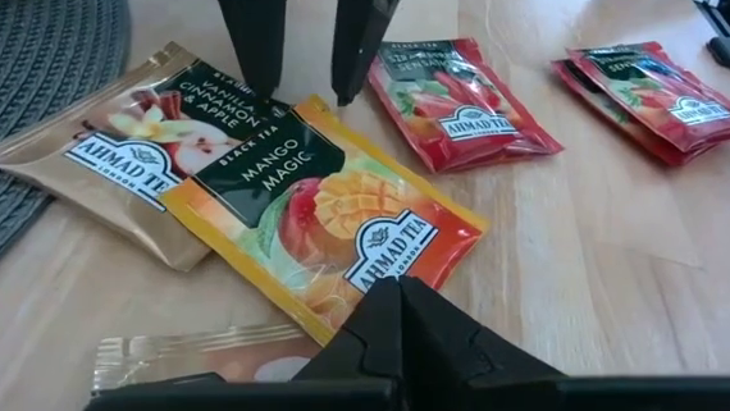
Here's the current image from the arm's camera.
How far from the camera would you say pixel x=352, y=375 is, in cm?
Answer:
The camera is 5.9 cm from pixel x=352, y=375.
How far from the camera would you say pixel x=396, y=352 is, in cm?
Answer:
The camera is 6.6 cm from pixel x=396, y=352.
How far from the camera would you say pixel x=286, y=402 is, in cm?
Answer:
The camera is 3.5 cm from pixel x=286, y=402.
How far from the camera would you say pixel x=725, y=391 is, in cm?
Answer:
The camera is 3.5 cm from pixel x=725, y=391.
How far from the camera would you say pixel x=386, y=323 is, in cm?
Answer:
The camera is 7.7 cm from pixel x=386, y=323.
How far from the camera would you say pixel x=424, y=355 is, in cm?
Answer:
The camera is 7.7 cm from pixel x=424, y=355.
